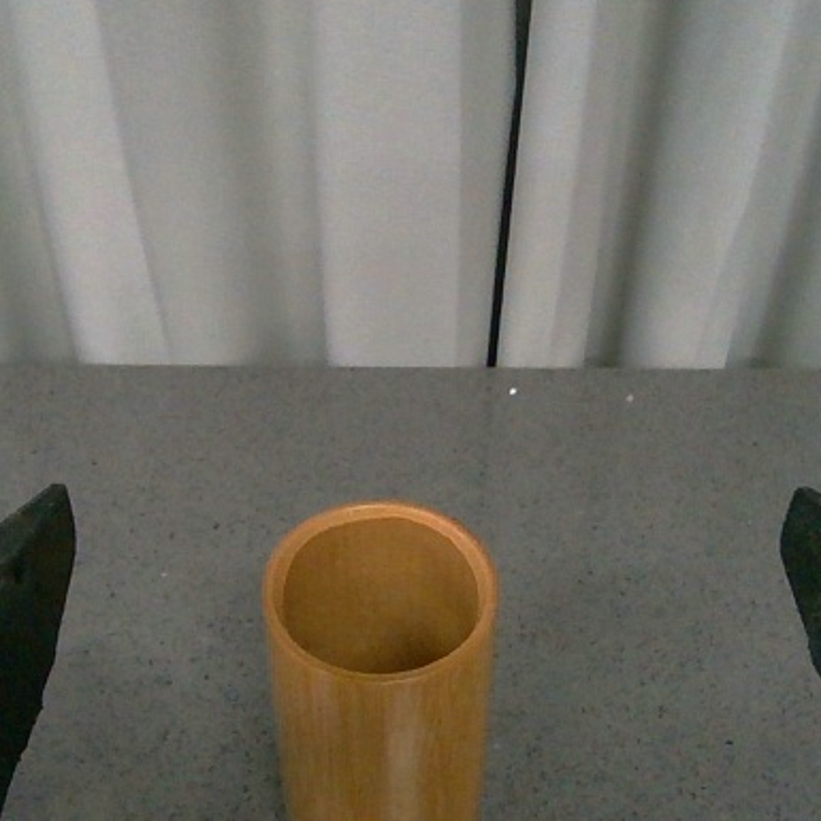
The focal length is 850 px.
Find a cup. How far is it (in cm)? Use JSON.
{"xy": [380, 587], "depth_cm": 33.1}
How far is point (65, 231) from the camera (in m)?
0.62
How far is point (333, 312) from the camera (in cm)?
64.2
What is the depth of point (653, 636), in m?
0.42
